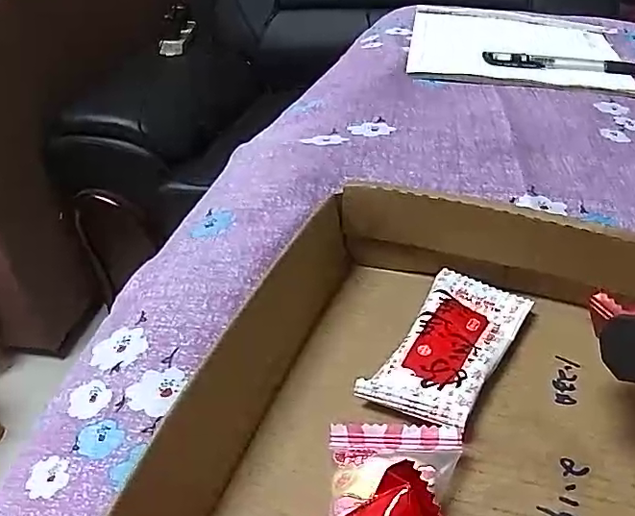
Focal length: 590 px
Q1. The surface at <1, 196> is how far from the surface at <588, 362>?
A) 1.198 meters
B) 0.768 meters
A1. A)

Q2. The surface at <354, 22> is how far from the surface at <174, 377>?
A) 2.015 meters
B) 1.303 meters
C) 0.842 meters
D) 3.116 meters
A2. B)

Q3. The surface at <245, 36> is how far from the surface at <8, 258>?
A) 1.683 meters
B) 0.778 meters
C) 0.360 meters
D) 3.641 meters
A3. B)

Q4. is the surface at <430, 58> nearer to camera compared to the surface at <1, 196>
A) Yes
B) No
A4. A)

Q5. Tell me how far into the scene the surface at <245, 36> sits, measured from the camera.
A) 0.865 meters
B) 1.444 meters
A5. B)

